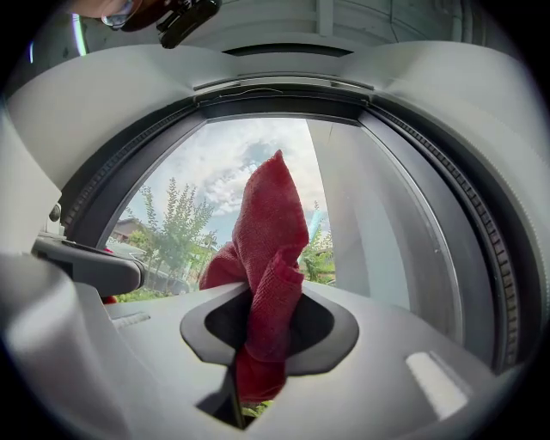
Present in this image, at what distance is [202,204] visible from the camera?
275.9 cm

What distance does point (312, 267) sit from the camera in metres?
1.989

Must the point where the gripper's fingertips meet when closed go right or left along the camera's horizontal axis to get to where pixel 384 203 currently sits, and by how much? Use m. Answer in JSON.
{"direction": "right", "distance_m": 0.360}

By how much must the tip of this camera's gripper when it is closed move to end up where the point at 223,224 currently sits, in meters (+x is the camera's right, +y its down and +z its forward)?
(-1.145, 0.091, 2.703)

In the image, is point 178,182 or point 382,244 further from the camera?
point 178,182

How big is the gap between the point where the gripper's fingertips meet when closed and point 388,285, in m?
0.418

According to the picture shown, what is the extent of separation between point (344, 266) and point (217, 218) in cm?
274.8

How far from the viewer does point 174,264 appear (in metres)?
2.553

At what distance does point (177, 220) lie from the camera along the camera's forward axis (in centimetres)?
261.6

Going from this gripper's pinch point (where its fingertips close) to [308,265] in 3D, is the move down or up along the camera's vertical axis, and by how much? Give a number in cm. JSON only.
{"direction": "down", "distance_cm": 71.2}

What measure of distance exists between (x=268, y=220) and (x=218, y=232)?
3.019 meters

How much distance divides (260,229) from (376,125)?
1.564 feet

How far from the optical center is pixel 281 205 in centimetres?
9.0

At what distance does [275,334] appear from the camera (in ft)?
0.229

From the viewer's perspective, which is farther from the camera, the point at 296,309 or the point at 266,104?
the point at 266,104

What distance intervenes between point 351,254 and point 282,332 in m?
0.664

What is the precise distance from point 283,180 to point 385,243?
432 mm

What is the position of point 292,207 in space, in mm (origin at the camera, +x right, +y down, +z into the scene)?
(12, -8, 90)

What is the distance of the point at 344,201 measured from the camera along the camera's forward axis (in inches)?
29.10

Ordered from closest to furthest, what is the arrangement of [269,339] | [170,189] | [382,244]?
1. [269,339]
2. [382,244]
3. [170,189]

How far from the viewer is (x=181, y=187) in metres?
2.570

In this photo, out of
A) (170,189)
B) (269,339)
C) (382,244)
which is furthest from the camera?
(170,189)

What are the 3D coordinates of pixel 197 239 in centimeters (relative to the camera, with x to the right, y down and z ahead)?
(-184.7, 50.0, 279.8)

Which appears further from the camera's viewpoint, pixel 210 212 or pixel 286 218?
pixel 210 212

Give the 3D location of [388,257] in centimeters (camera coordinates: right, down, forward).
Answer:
(34.3, 11.8, 30.8)

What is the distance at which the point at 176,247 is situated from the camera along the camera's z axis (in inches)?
102.16

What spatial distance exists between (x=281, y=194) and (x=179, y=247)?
3.483m
